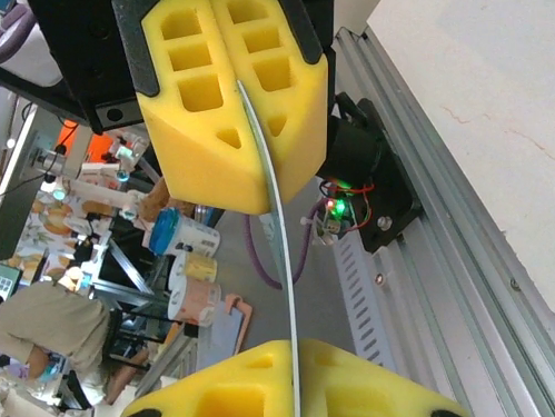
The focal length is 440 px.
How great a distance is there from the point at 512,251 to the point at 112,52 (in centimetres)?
25.7

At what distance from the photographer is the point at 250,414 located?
74 mm

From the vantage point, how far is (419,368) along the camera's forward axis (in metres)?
0.313

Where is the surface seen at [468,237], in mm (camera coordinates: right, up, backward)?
(139, -21, -313)

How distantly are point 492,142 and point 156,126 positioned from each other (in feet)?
0.952

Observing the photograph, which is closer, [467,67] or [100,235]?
[467,67]

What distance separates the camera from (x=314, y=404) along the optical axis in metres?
0.066

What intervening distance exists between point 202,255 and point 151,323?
9.792 ft

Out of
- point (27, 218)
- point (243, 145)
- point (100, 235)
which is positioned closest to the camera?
point (243, 145)

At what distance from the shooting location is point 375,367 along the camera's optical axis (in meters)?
0.077

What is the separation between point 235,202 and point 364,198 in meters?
0.337

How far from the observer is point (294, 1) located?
0.399 ft

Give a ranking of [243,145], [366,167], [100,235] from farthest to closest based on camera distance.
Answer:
[100,235]
[366,167]
[243,145]

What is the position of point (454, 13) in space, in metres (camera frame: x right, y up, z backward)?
(0.175, 0.193, -0.423)

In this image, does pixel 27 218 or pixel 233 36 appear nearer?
pixel 233 36

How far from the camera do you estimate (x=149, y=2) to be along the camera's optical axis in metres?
0.119

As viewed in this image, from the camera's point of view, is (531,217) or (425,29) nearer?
(531,217)

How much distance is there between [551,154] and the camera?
0.904 ft

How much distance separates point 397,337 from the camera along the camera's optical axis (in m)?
0.343

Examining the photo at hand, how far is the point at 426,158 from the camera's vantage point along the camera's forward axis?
15.24 inches

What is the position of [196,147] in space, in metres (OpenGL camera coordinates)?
(-0.019, 0.014, -0.103)

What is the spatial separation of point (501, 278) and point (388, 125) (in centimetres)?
22.8

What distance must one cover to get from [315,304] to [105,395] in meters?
3.079
